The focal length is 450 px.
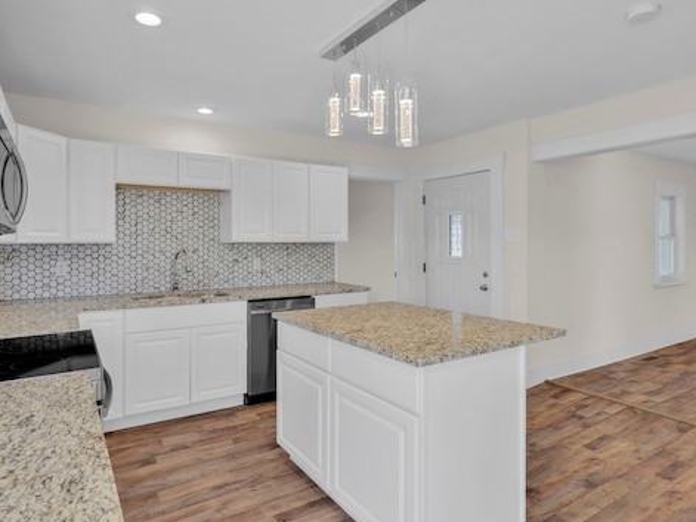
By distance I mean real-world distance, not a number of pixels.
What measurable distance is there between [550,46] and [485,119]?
1.39m

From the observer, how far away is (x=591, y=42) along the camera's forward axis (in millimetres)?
2519

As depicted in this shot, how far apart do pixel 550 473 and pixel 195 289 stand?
117 inches

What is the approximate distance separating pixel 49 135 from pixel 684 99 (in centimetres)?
425

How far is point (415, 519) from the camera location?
5.61 feet

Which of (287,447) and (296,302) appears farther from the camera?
(296,302)

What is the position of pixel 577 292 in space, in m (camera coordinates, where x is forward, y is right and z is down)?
(4.50, 2.24, 0.30)

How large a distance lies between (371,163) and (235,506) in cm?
357

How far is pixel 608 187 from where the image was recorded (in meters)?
4.85

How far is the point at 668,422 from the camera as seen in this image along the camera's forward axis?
3368mm

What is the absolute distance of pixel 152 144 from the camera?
12.1ft

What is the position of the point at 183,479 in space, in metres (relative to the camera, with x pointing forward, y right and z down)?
(2.49, -0.92, 1.22)

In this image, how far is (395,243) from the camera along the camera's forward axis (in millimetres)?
5077

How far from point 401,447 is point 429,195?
3619 mm

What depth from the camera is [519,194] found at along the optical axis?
158 inches

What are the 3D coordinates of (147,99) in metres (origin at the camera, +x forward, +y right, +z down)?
(3.31, -1.52, -1.22)

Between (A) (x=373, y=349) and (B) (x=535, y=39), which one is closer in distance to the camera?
(A) (x=373, y=349)

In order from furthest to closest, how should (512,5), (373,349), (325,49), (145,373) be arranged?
1. (145,373)
2. (325,49)
3. (512,5)
4. (373,349)

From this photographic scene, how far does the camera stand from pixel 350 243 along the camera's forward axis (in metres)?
5.47

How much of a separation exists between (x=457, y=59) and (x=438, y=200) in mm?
2280

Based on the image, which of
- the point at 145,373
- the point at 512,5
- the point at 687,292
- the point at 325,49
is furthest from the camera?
the point at 687,292

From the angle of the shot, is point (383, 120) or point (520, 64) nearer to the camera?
point (383, 120)

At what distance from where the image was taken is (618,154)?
16.4 feet
